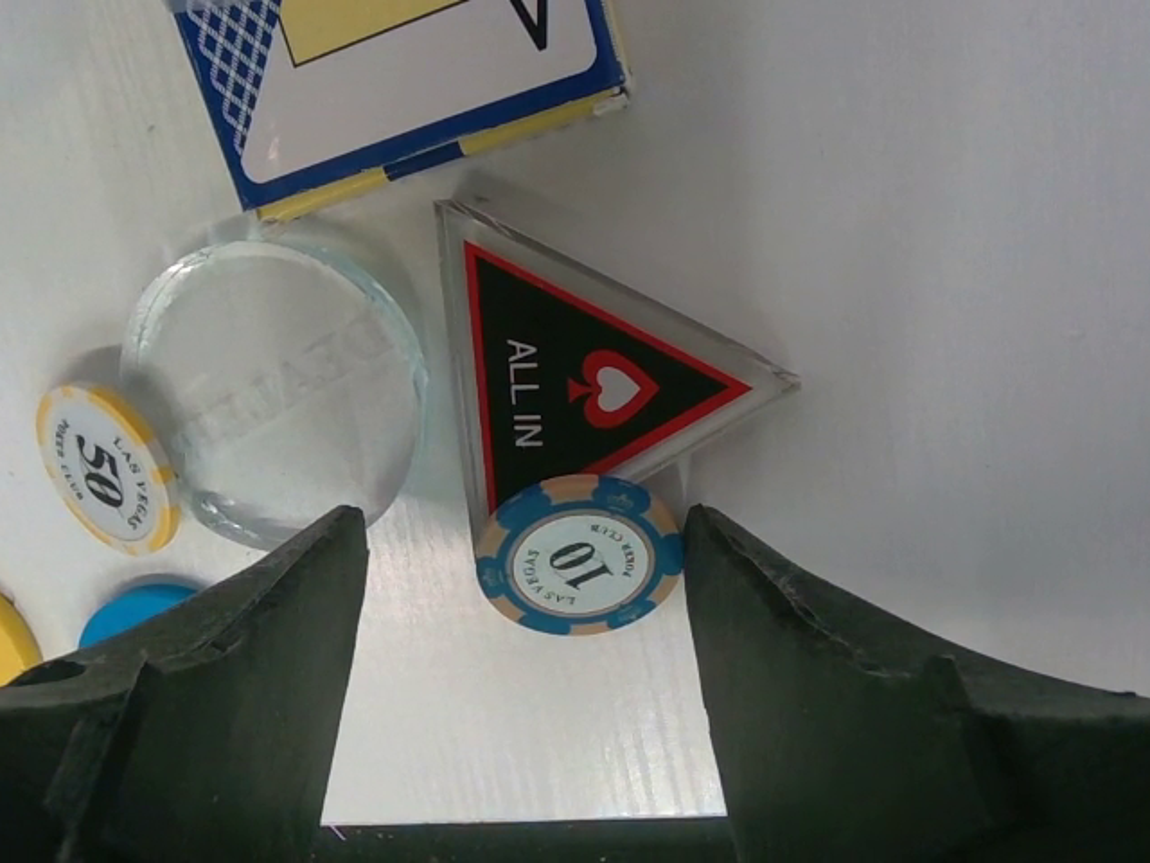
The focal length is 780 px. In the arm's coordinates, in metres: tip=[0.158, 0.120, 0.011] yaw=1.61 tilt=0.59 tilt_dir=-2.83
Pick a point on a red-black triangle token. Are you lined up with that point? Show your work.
Red-black triangle token: pixel (602, 382)
Going straight down, the gripper lands at: (524, 519)
Offset right in the image ≈ 0.014 m
Offset up in the image ≈ 0.027 m
Image right, in the arm's axes = (cos(yaw), sin(yaw)) = (cos(1.61), sin(1.61)) = (-0.039, 0.999)
Image up, in the arm's axes = (-sin(yaw), cos(yaw)) = (-0.999, -0.039)
Move = offset right × image right + offset up × image up = 0.014 × (-0.039, 0.999) + 0.027 × (-0.999, -0.039) = (-0.028, 0.013) m
New position = tip + move = (0.158, 0.120) + (-0.028, 0.013) = (0.130, 0.133) m
Length of the move = √((-0.028)² + 0.013²) = 0.031 m
Lined up (within 0.02 m)? 0.031 ≥ 0.02, so no
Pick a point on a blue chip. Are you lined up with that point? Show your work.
Blue chip: pixel (575, 552)
Going straight down, the gripper lands at: (524, 519)
Offset right in the image ≈ 0.011 m
Offset up in the image ≈ -0.003 m
Image right, in the arm's axes = (cos(yaw), sin(yaw)) = (cos(1.61), sin(1.61)) = (-0.039, 0.999)
Image up, in the arm's axes = (-sin(yaw), cos(yaw)) = (-0.999, -0.039)
Move = offset right × image right + offset up × image up = 0.011 × (-0.039, 0.999) + (-0.003) × (-0.999, -0.039) = (0.003, 0.011) m
New position = tip + move = (0.158, 0.120) + (0.003, 0.011) = (0.161, 0.131) m
Length of the move = √(0.003² + 0.011²) = 0.011 m
Lined up (within 0.02 m)? 0.011 < 0.02, so yes
